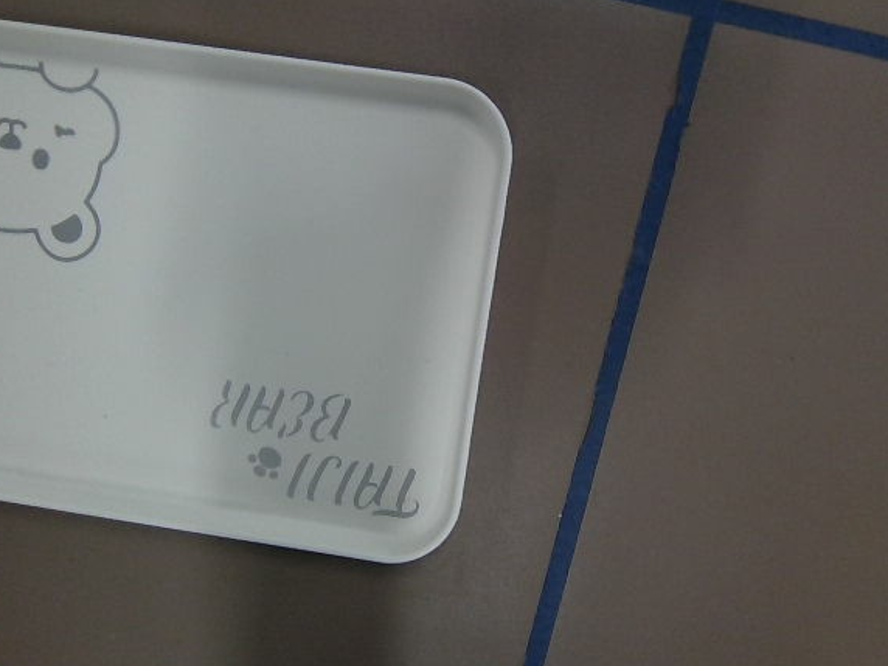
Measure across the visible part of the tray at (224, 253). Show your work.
True size ≈ 22.3 cm
Opposite edges: (174, 527), (237, 52)
Apparent size = √((237 − 174)² + (527 − 52)²) = 479 px
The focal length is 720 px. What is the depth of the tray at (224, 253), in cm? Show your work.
Depth = focal length × true size ÷ apparent size = 720 × 22.3 ÷ 479 = 33.5 cm
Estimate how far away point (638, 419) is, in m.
0.335
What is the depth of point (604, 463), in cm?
33.7
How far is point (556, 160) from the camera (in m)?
0.325
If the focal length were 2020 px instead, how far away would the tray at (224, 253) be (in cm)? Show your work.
Depth = focal length × true size ÷ apparent size = 2020 × 22.3 ÷ 479 = 94.0 cm
